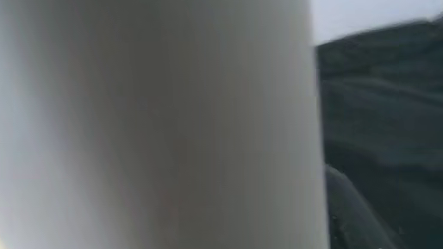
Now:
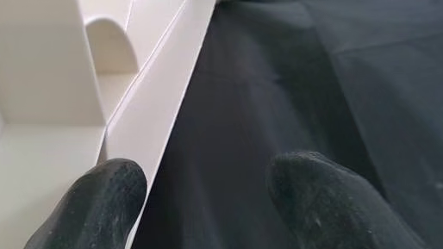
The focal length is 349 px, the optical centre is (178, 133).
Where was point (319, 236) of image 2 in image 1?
on the gripper
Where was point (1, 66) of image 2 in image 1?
out of view
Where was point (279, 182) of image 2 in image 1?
on the gripper
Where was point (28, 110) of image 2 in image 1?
out of view
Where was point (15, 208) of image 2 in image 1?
out of view
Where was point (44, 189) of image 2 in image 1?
out of view
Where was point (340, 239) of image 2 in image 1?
on the gripper
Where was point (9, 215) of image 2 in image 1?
out of view
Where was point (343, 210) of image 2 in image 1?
on the gripper
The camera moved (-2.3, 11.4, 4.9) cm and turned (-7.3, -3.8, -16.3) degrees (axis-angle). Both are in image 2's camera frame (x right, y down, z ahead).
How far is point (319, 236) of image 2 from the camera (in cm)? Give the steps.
Same point in image 1: it moves with the camera, so can't triangulate
Depth ≈ 7.3 cm
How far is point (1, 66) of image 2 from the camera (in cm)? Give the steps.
Same point in image 1: out of view, so can't triangulate
Depth ≈ 9.8 cm
